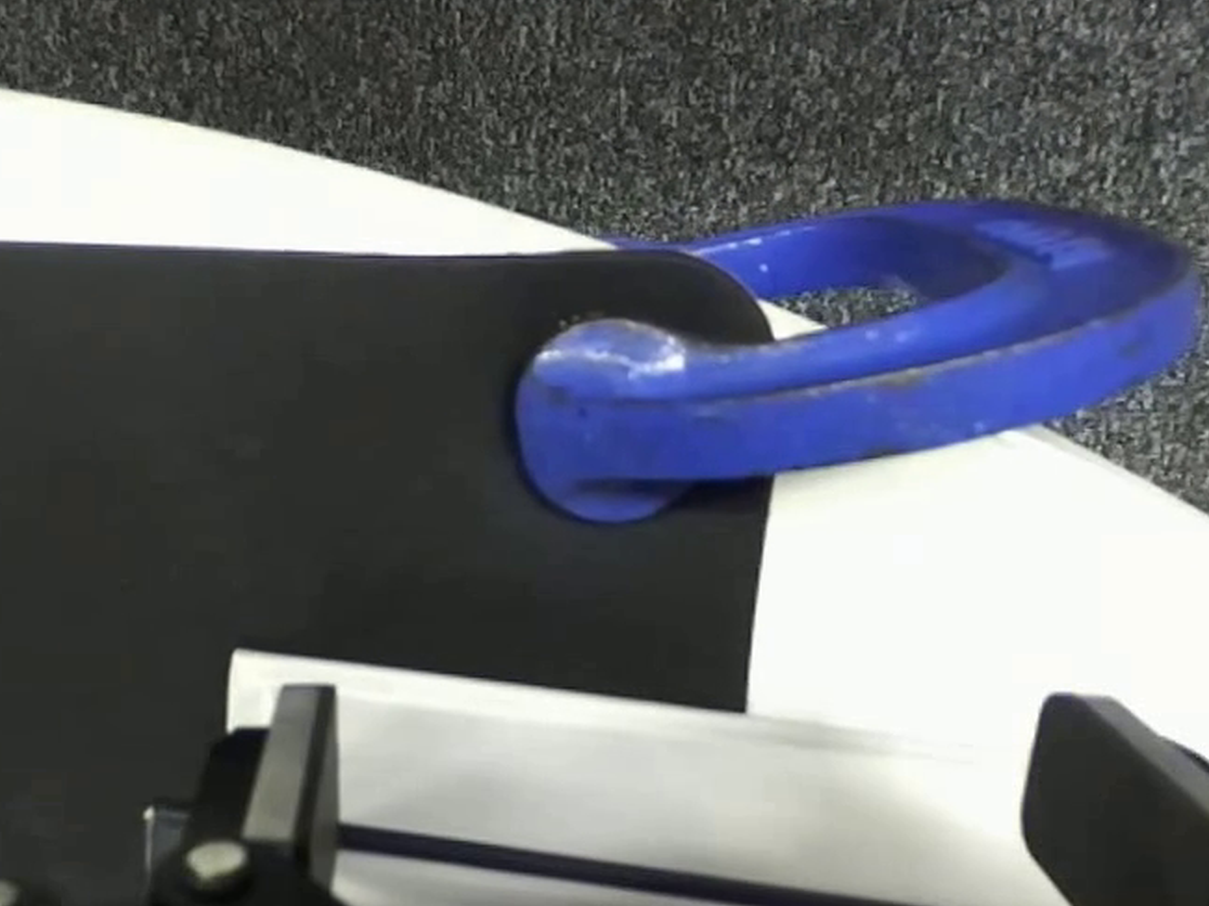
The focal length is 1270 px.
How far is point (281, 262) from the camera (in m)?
0.178
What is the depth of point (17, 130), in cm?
19.1
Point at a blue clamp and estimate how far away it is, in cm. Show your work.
Location: (1053, 316)
Endpoints: (518, 416), (1187, 255)
Apparent size = sqrt((1187 - 518)^2 + (416 - 255)^2) = 688 px
True size ≈ 9.4 cm
Depth = focal length * true size / apparent size = 1270 * 9.4 / 688 = 17.4 cm
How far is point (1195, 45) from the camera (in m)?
0.800
